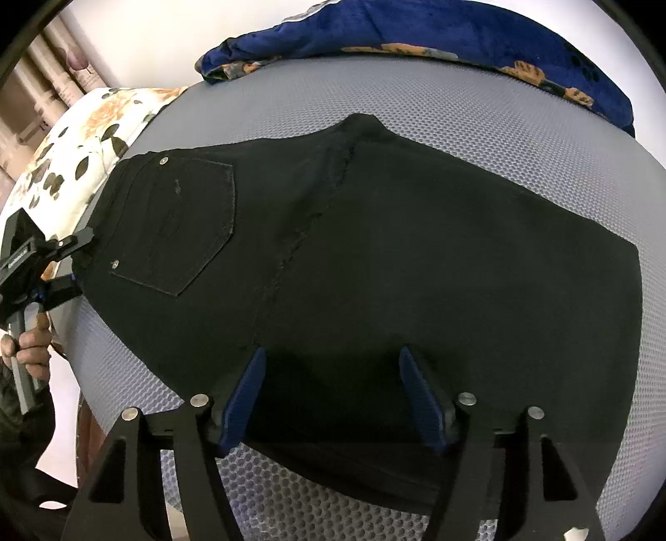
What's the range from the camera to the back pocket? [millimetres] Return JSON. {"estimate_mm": 181}
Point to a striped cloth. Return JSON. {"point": null}
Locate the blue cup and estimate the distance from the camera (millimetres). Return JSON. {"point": null, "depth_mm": null}
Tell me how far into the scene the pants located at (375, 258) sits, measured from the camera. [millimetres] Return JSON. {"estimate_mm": 138}
